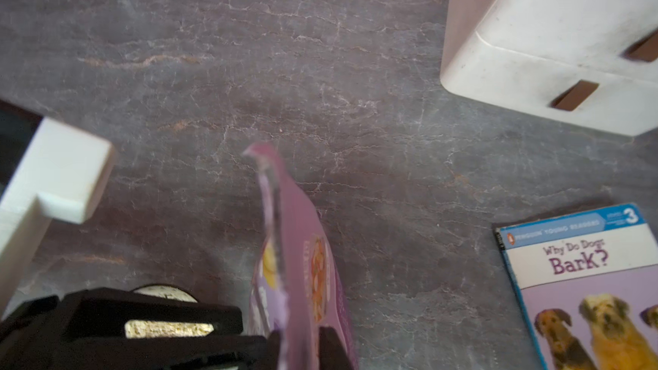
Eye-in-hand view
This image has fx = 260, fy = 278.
Horizontally, the book at 586,262 is offset from the gripper to the right.
The gripper's remaining advance to be level with the book at 586,262 is 6 inches.
